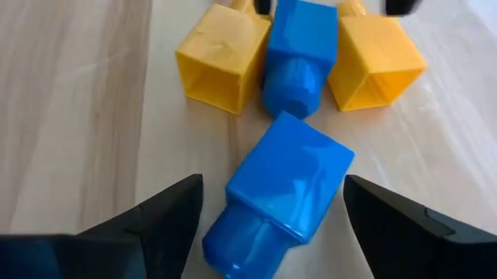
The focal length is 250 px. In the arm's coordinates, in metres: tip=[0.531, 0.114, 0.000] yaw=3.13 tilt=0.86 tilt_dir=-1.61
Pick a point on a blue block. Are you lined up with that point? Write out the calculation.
Blue block: at (283, 184)
Going straight down, the gripper lands at: (274, 183)
Error right in the image: about -0.001 m
Error up in the image: about -0.011 m
Image right, in the arm's axes = (cos(yaw), sin(yaw)) = (cos(3.13), sin(3.13)) = (-1.000, 0.012)
Image up, in the arm's axes = (-sin(yaw), cos(yaw)) = (-0.012, -1.000)
Move = error right * image right + error up * image up = -0.001 * (-1.000, 0.012) + (-0.011) * (-0.012, -1.000) = (0.001, 0.011) m
New position = tip + move = (0.531, 0.114) + (0.001, 0.011) = (0.532, 0.125) m
Length of the move = sqrt(0.001^2 + 0.011^2) = 0.011 m
Lined up (within 0.02 m)? 0.011 < 0.02, so yes
